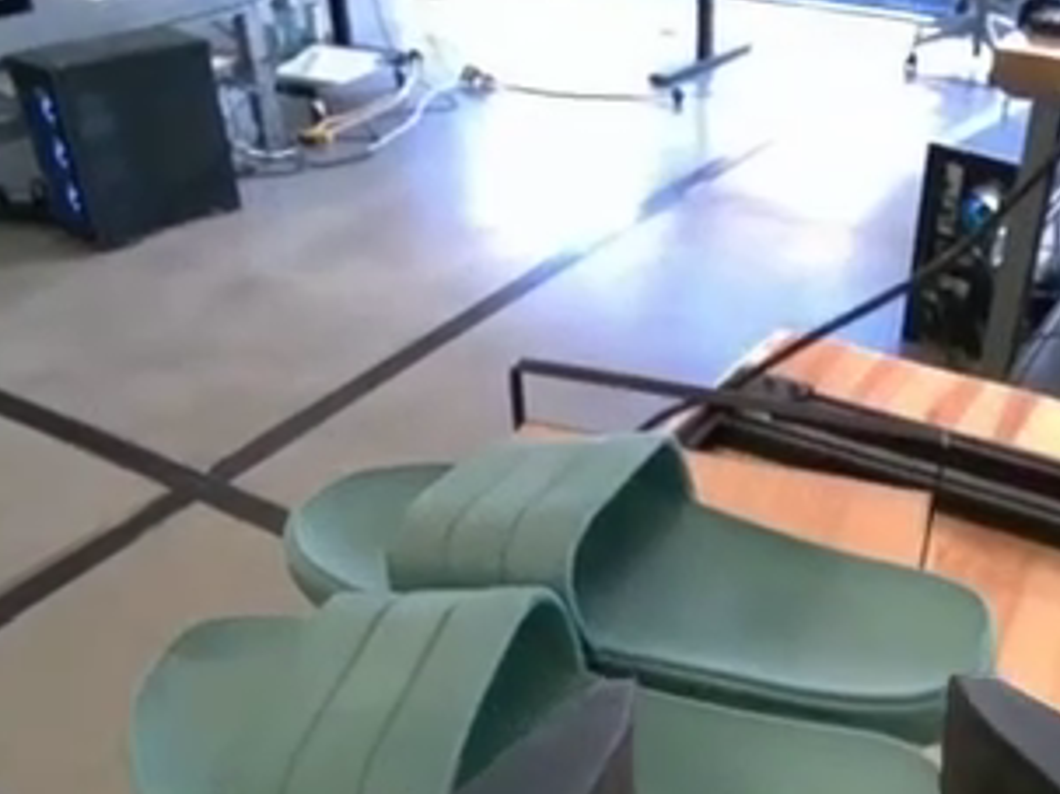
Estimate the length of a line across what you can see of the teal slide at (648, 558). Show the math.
Actual span ≈ 25.6 cm
Opposite edges: (341, 480), (991, 646)
Span in pixels = √((991 - 341)² + (646 - 480)²) = 671 px
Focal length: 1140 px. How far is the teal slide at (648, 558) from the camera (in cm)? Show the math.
Distance from the camera = focal length · actual span / span in pixels = 1140 · 25.6 / 671 = 43.5 cm
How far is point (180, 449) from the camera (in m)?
2.42
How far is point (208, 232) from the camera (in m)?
3.40
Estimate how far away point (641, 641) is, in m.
0.39
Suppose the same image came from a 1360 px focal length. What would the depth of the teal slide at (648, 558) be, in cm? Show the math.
Distance from the camera = focal length · actual span / span in pixels = 1360 · 25.6 / 671 = 51.9 cm
